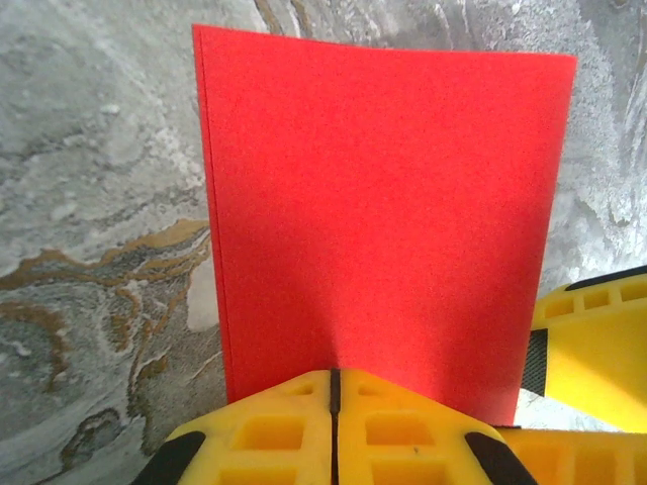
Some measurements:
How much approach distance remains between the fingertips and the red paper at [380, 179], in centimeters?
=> 1.1 cm
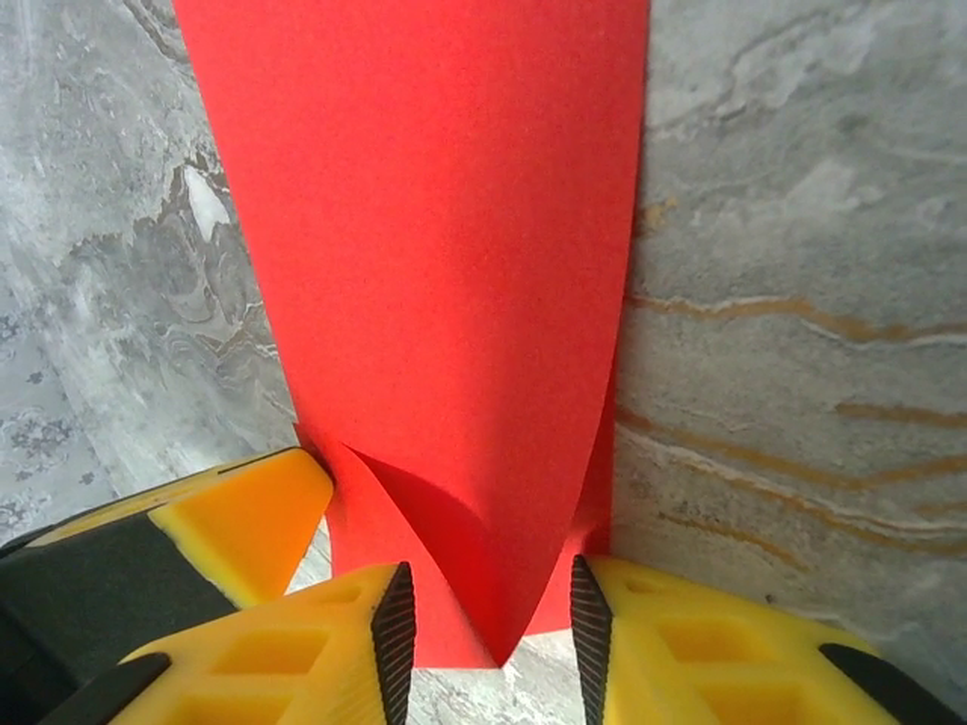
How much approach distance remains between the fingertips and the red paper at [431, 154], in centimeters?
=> 1.4 cm
